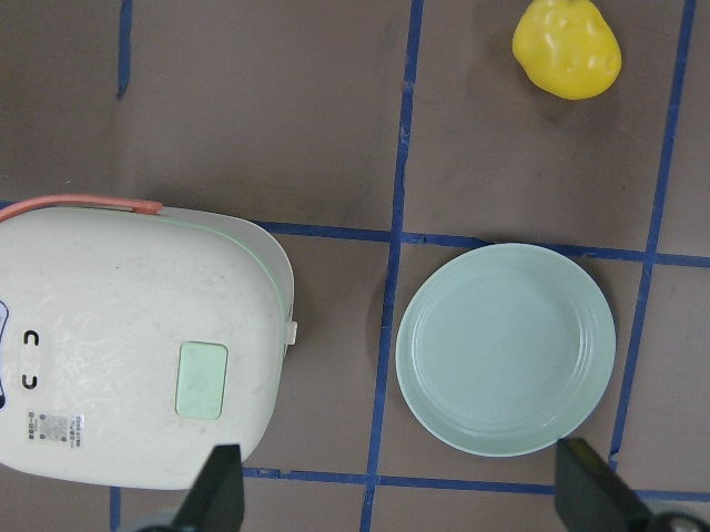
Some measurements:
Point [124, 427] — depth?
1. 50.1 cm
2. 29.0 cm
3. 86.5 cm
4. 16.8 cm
2.
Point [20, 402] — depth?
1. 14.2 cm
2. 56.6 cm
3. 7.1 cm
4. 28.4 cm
4.
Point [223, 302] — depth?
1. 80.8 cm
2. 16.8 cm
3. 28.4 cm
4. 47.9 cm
3.
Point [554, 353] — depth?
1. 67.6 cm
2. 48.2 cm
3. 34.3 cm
2.
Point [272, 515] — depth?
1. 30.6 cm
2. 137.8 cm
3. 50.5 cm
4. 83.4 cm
3.
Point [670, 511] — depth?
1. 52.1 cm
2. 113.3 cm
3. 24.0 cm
1.
